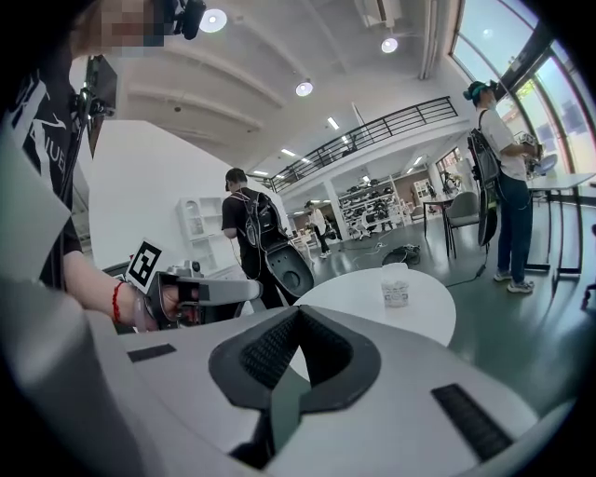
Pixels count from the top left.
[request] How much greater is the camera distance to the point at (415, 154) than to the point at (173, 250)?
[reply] 213 cm
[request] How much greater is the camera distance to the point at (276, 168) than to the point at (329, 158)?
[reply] 115 cm
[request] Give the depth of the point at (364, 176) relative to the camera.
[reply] 490 cm
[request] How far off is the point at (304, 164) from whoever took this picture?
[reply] 533 cm
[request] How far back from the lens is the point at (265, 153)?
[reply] 533 cm
